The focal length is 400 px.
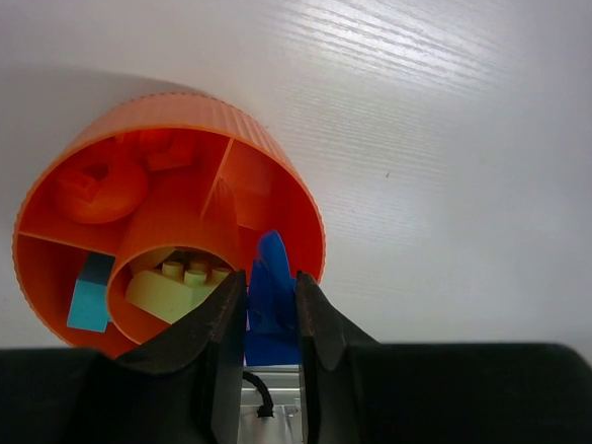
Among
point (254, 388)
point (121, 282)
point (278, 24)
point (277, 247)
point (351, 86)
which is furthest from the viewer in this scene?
point (254, 388)

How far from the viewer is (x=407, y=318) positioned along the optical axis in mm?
381

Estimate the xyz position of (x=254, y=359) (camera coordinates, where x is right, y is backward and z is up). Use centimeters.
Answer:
(-1.5, -14.3, -5.0)

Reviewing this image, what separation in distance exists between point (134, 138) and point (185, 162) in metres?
0.03

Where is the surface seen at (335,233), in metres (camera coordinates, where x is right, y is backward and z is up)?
(0.031, -0.316, -0.009)

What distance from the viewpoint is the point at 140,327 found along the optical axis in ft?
0.60

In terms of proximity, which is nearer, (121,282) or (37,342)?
(121,282)

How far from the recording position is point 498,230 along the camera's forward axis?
0.35 m

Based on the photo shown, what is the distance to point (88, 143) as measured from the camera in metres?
0.16

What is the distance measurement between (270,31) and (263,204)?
10.5 cm

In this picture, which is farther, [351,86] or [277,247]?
[351,86]

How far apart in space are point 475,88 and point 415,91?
46 mm

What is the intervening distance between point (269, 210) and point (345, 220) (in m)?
0.07

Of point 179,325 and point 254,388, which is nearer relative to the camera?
point 179,325

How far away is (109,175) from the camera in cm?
19.4

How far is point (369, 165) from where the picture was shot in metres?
0.29

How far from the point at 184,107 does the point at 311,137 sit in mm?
109

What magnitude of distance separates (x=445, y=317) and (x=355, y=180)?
0.19 m

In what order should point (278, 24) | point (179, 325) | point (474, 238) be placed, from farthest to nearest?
point (474, 238) > point (278, 24) > point (179, 325)

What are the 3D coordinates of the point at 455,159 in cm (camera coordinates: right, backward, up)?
(12.3, -30.6, 4.8)

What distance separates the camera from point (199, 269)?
0.18 m

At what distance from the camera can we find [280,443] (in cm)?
36.0

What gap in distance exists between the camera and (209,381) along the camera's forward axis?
0.08 metres
